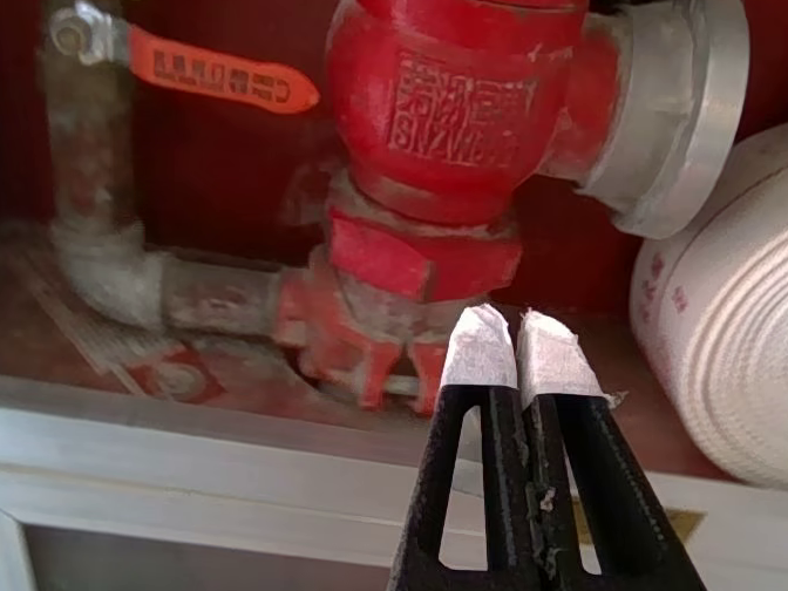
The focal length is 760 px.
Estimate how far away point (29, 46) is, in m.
0.39
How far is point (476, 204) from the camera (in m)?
0.33
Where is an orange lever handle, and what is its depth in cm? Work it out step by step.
Pixel: (192, 69)
Edge pixels: (129, 51), (318, 100)
Apparent span = sqrt((318 - 129)^2 + (100 - 51)^2) = 195 px
Real span ≈ 7.4 cm
Distance = focal length * real span / apparent span = 760 * 7.4 / 195 = 28.8 cm
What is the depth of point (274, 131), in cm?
42.5
